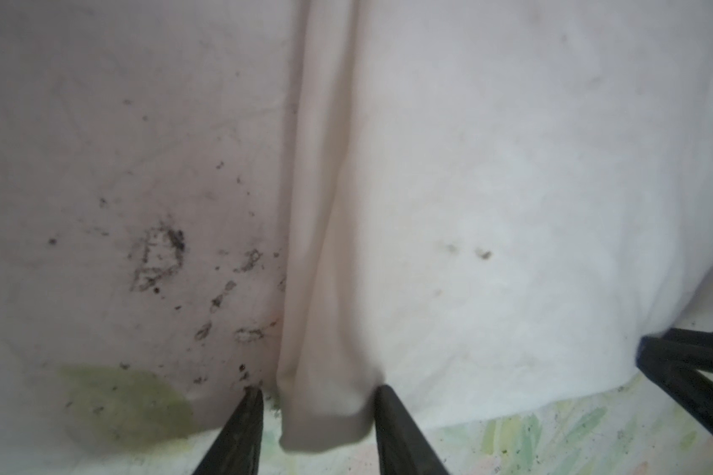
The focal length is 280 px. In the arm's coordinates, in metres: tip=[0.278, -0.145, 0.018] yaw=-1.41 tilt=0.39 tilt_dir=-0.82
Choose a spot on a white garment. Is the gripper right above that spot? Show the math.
White garment: pixel (514, 202)
Spot straight below the gripper: (318, 408)
Offset right in the image ≈ 0.060 m
Offset up in the image ≈ 0.062 m
Image right, in the arm's axes = (cos(yaw), sin(yaw)) = (cos(-1.41), sin(-1.41)) = (0.160, -0.987)
Image up, in the arm's axes = (-sin(yaw), cos(yaw)) = (0.987, 0.160)
Move = offset right × image right + offset up × image up = 0.060 × (0.160, -0.987) + 0.062 × (0.987, 0.160) = (0.071, -0.049) m
New position = tip + move = (0.278, -0.145) + (0.071, -0.049) = (0.349, -0.194) m
Length of the move = √(0.071² + (-0.049)²) = 0.086 m
Lined up (within 0.02 m)? 0.086 ≥ 0.02, so no
